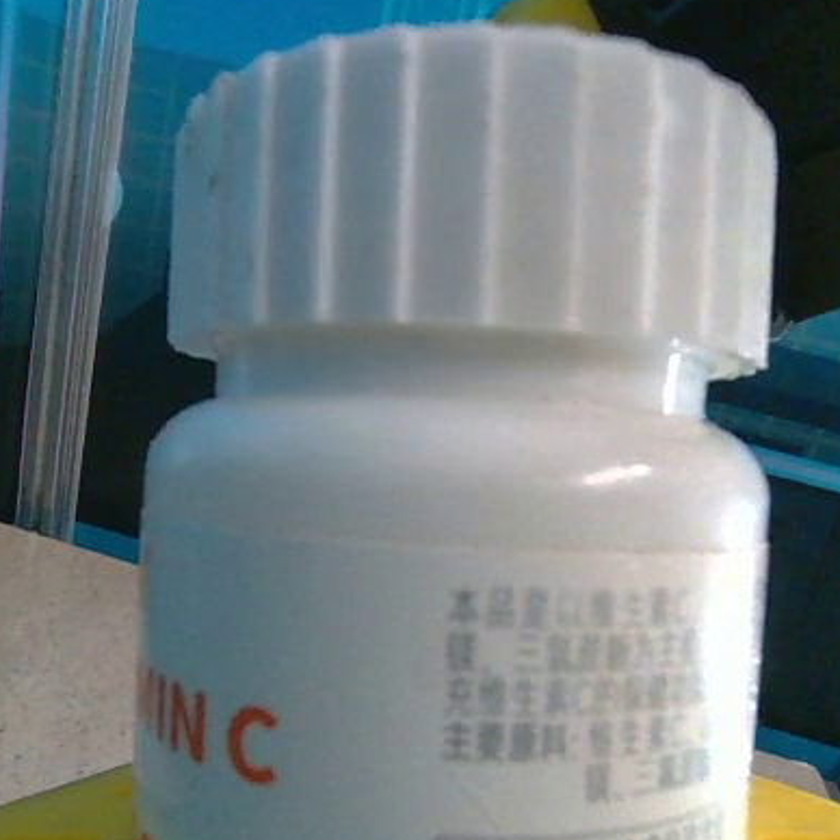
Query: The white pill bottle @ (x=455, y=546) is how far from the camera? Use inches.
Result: 1.7
